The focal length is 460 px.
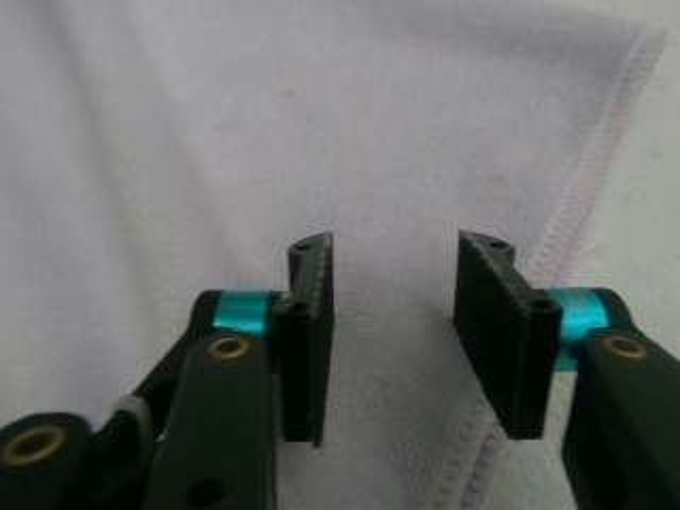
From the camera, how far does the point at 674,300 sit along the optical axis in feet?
0.38

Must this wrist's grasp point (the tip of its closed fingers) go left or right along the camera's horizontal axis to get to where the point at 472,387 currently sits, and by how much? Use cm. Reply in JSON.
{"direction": "right", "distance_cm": 2.0}

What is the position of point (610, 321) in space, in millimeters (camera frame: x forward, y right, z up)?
(74, 44, -11)

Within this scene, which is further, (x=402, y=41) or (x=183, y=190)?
(x=402, y=41)

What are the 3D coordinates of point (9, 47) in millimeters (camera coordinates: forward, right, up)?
(181, -129, 81)

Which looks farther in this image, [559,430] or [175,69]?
[175,69]

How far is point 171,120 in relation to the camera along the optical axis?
6.12 inches

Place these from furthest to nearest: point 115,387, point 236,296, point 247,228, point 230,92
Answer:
point 230,92, point 247,228, point 115,387, point 236,296

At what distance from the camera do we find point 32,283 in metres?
0.13

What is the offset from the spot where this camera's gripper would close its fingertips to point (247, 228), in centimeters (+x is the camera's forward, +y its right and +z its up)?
(2.0, -3.7, 1.6)

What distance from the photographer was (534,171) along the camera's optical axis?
0.14m

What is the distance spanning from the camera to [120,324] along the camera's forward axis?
12.0 centimetres

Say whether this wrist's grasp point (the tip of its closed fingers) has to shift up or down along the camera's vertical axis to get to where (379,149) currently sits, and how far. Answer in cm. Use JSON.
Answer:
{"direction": "up", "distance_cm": 4.1}

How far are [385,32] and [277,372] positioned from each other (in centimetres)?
14.3

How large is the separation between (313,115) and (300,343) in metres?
0.10

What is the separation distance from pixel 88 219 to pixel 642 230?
6.23 inches

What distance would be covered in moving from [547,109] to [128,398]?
14.4cm

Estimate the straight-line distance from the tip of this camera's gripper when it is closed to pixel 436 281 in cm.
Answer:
1.7

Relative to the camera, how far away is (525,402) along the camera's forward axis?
0.07 metres

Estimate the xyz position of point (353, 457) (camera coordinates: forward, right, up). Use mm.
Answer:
(101, 3, -45)

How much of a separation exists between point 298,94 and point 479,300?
0.341ft

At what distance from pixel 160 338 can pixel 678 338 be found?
12.8 cm

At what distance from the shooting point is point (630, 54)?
158 millimetres

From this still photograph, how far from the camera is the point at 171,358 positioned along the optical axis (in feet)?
0.24

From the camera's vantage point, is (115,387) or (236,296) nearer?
(236,296)

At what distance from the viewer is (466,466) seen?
9.9 centimetres

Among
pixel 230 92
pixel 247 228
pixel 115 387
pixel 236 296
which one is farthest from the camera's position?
pixel 230 92
